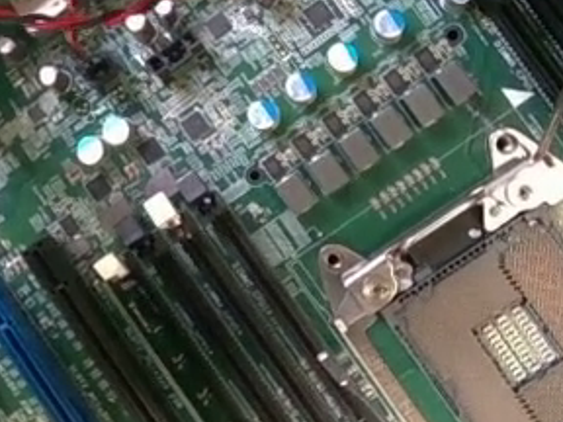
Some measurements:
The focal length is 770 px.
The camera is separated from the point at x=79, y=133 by 222 millimetres.
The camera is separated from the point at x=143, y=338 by 220 millimetres.
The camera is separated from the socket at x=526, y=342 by 223 millimetres.
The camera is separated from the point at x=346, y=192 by 222 millimetres.
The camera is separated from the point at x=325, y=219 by 222 millimetres.
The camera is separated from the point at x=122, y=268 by 203 millimetres.
